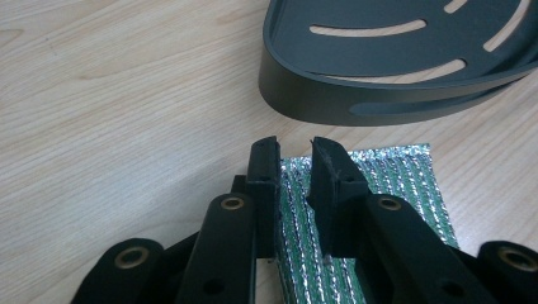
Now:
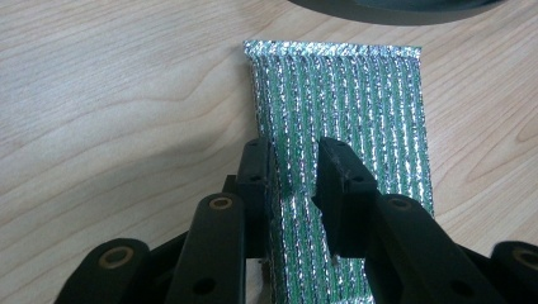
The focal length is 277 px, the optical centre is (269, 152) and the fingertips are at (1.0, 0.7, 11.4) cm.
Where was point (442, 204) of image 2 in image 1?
out of view
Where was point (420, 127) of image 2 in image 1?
[445, 225]
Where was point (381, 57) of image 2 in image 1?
[388, 159]
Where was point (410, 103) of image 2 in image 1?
[428, 201]
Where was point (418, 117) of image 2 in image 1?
[440, 215]
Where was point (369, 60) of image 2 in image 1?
[377, 164]
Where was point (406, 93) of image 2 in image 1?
[422, 191]
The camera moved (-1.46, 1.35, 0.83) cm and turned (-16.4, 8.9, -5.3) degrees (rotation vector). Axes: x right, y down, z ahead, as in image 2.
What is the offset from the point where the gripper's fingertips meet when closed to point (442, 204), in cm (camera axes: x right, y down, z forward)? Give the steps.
Match in image 1: out of view, so can't triangulate
Depth: about 15.9 cm
Right of the camera: about 10.1 cm
Down from the camera: about 3.0 cm
Offset = (right, down, depth) - fingertips = (10.1, 3.0, 15.9) - (1.0, 0.7, 11.4) = (9.1, 2.3, 4.5) cm
Between the fingers? no
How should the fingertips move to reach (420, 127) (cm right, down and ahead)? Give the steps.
Match in image 1: (445, 225)
Lens distortion: small
With the camera's turn undone = (445, 225) rotated by (16.4, -8.9, 5.3) degrees = (381, 154)
Disparity in x = 381 - 420 = -39 px
Pixels from centre = 381 - 269 = 112 px
Depth = (focal length * move right - pixels from centre * move ahead) / disparity = (277 * (-1.46) - 112 * 0.83) / (-39) = (-404.42 - 92.96) / (-39) = -497.38 / (-39) = 12.8 cm
Right of the camera = (x - centre x) * depth / focal length = (420 - 269) * 12.8 / 277 = 7.0 cm
Down from the camera = (y - centre y) * depth / focal length = (127 - 152) * 12.8 / 277 = -1.2 cm
Offset = (right, down, depth) - fingertips = (7.0, -1.2, 12.8) - (1.0, 0.7, 11.4) = (6.0, -1.9, 1.4) cm
Between the fingers? no
